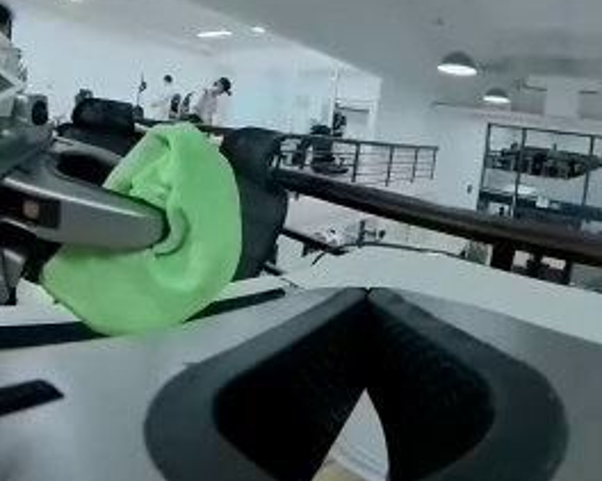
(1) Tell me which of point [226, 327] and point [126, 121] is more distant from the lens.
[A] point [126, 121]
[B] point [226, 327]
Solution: A
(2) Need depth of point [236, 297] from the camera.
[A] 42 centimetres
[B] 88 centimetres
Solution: A
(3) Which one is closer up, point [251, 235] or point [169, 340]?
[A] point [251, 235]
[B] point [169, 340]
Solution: B
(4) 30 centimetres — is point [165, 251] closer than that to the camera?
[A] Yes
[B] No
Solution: A
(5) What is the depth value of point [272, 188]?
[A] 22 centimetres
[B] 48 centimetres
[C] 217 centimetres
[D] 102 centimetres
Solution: D
